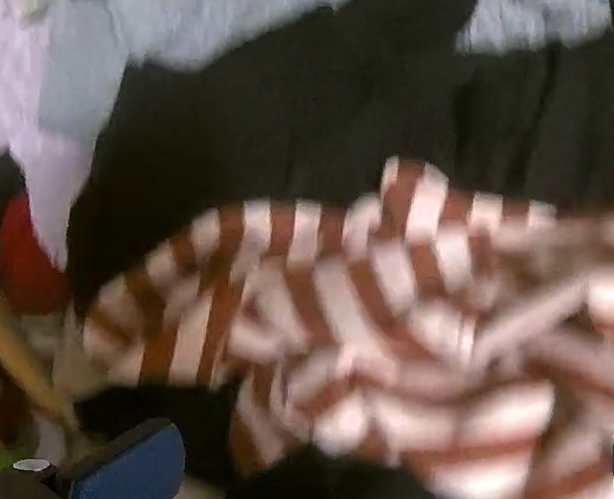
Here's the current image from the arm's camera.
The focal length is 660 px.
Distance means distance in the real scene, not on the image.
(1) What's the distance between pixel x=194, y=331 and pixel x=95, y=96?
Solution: Roughly 19.2cm.
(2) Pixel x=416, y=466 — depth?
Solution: Roughly 30.4cm.
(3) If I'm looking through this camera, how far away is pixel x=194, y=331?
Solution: Roughly 36.3cm.
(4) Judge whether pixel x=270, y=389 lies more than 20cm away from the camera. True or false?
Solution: True.
